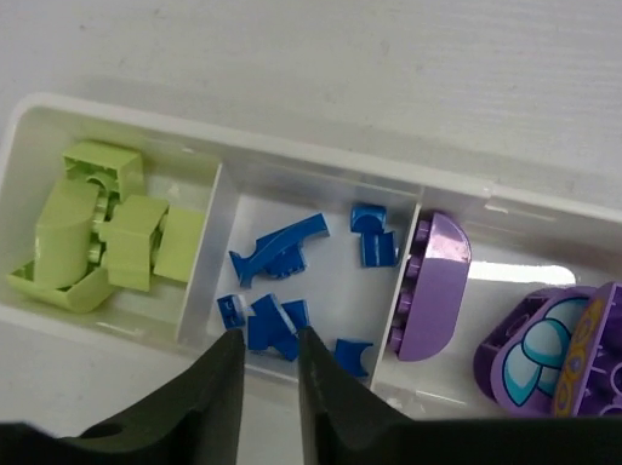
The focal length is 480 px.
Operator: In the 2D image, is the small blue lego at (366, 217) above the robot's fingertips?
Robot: yes
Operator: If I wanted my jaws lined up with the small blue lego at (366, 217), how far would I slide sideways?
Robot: right 4.2 centimetres
